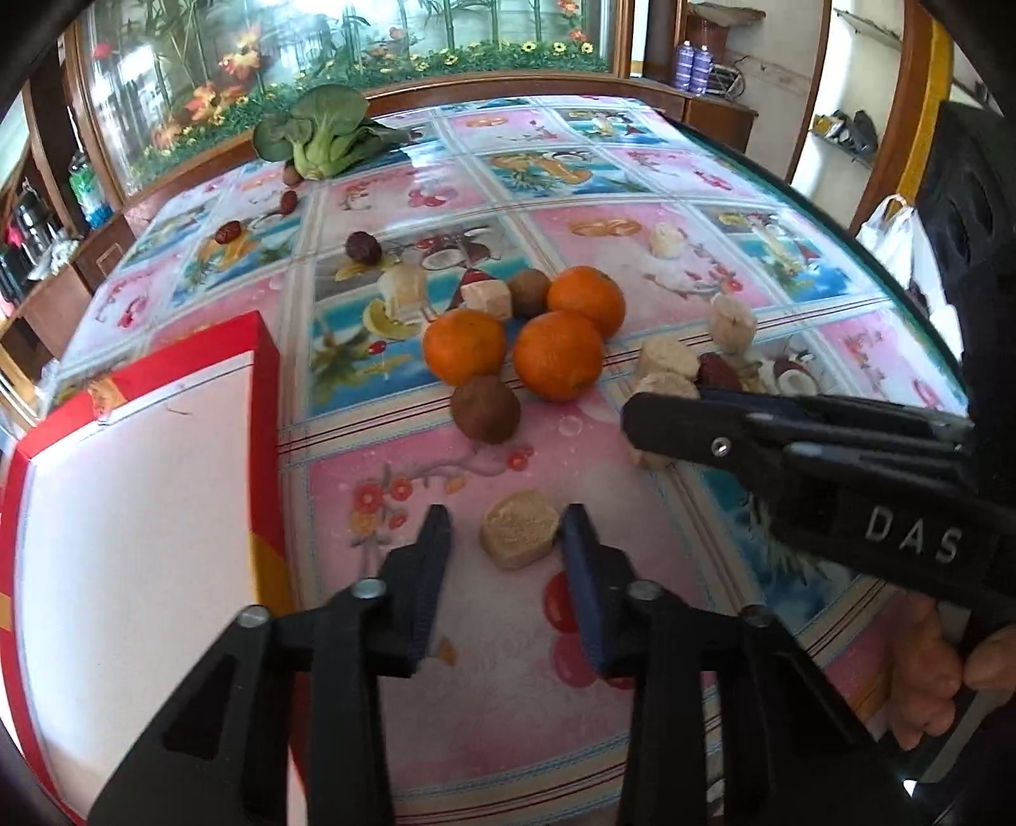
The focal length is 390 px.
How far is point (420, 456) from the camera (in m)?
0.143
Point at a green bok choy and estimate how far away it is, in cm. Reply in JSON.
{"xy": [324, 136], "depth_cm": 27.6}
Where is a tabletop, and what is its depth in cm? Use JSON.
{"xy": [635, 191], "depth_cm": 27.2}
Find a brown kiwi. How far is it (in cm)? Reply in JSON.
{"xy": [485, 408], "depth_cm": 13.2}
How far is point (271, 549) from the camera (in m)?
0.105
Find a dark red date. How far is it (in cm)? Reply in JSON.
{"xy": [718, 372], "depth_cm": 14.7}
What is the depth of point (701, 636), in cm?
6.1
